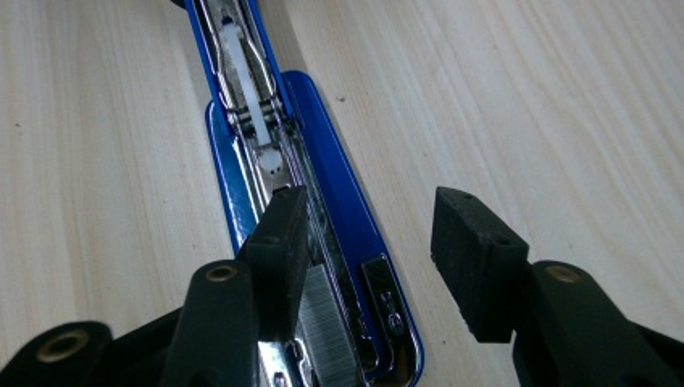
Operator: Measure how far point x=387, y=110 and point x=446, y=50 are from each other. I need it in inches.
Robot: 1.5
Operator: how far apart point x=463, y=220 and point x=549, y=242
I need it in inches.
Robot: 3.2
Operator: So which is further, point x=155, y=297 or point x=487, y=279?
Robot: point x=155, y=297
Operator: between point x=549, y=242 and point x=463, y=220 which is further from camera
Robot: point x=549, y=242
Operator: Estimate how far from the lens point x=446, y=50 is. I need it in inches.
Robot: 6.2
